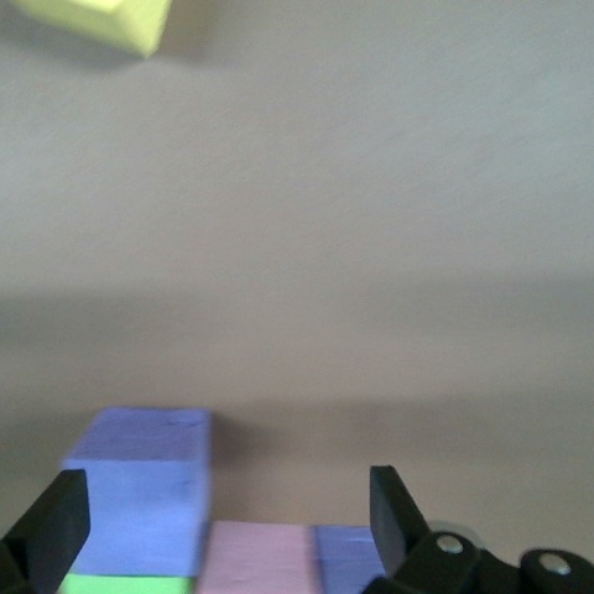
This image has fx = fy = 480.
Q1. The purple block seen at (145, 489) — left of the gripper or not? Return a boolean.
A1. true

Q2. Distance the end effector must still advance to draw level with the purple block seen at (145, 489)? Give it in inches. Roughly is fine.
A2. 2 inches ahead.

